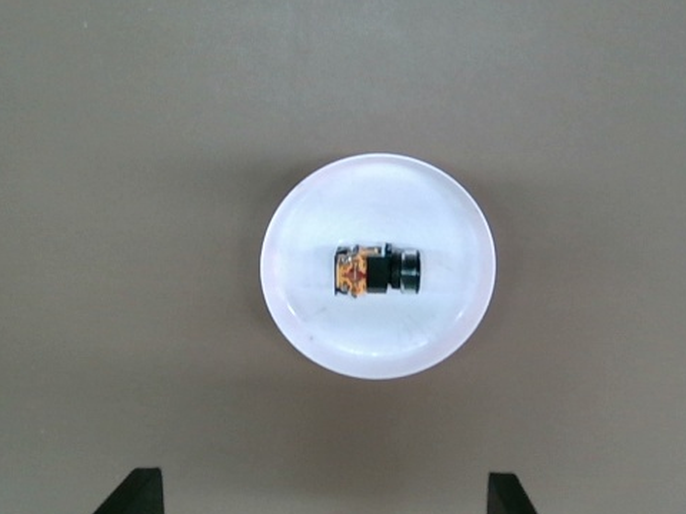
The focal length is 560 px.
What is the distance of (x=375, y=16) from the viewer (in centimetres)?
40.4

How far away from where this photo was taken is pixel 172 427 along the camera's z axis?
0.499 meters

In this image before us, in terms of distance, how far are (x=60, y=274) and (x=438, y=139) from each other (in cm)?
32.5

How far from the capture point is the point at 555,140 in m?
0.422

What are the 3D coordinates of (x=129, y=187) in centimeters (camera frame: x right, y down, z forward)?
(-16.7, -5.4, 44.2)

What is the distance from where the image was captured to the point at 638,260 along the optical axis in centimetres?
44.4

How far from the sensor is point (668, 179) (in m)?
0.426

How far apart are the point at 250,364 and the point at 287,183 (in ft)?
0.529

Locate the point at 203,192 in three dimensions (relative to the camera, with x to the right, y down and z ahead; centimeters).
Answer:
(-10.9, -5.1, 44.1)

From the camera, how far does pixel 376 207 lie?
1.435 feet

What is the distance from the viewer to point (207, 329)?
472 millimetres

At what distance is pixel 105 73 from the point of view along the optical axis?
16.55 inches

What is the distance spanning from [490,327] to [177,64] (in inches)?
12.67

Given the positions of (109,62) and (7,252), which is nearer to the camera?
(109,62)

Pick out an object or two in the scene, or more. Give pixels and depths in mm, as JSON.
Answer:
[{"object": "orange cap", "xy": [375, 271], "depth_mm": 422}]

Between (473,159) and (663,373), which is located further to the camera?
(663,373)

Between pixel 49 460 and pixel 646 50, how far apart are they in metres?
0.612

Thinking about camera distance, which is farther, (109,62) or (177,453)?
(177,453)
